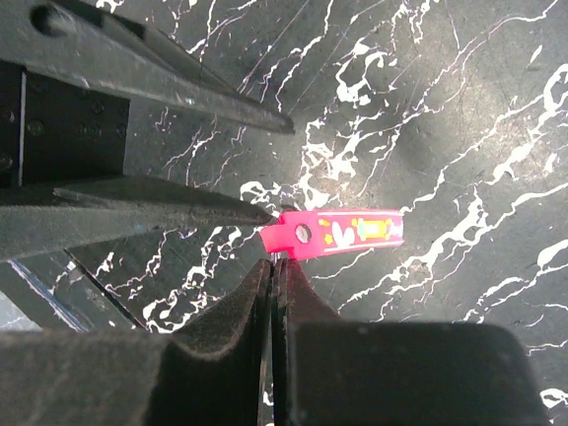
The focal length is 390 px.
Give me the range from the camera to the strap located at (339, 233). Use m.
0.161 meters
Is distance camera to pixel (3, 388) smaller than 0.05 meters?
yes
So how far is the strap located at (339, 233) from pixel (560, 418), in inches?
11.3 inches
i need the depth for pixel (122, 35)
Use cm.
14.3 centimeters
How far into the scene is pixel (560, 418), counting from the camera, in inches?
11.7 inches
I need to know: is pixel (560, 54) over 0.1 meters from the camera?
yes
